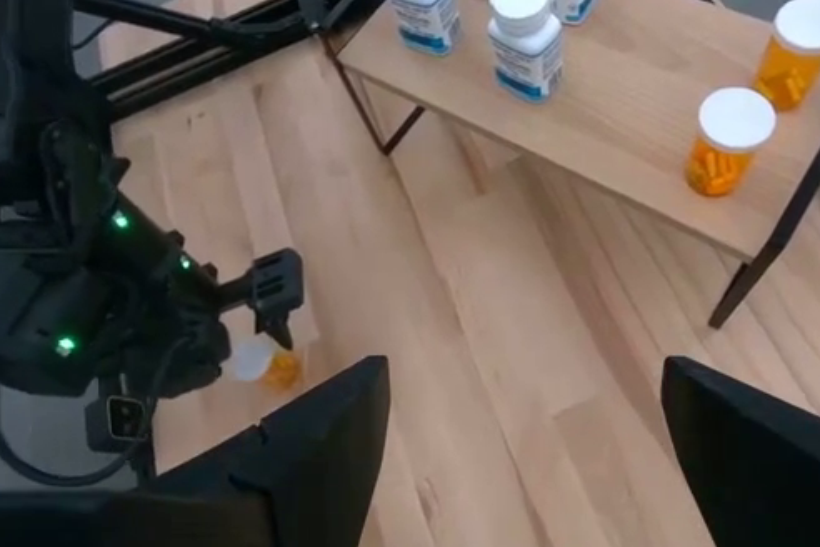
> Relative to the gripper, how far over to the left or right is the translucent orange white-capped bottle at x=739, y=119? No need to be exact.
15 cm to the right.
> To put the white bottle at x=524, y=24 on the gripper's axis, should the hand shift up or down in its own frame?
Up.
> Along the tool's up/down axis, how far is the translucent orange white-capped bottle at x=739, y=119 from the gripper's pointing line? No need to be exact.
3 cm up.
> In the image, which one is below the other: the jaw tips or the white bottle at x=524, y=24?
The jaw tips.
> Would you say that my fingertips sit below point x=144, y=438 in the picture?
No.
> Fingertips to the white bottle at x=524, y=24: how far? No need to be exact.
33 cm.
